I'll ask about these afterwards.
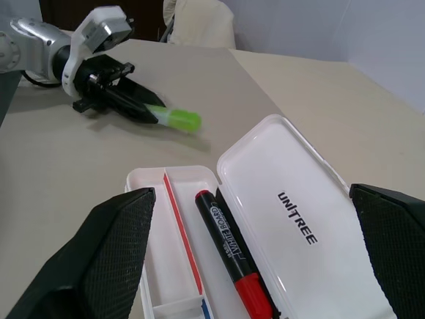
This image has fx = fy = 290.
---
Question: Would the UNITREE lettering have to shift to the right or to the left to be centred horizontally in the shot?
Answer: Left

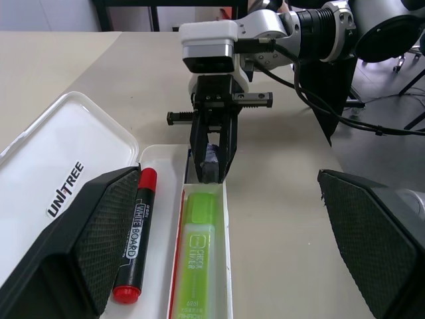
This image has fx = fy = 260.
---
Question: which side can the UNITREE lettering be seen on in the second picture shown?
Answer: Left

